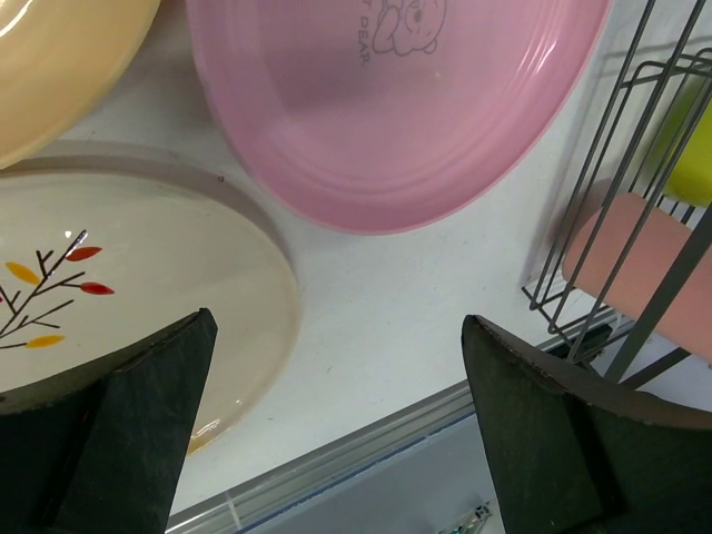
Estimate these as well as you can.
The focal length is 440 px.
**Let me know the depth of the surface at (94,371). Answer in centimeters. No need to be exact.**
9

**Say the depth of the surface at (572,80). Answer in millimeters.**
236

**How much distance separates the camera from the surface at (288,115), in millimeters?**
190

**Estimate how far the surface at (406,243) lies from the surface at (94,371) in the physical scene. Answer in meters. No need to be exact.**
0.21

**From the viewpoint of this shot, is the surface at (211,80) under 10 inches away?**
Yes.

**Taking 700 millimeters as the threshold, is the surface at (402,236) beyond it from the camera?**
No.

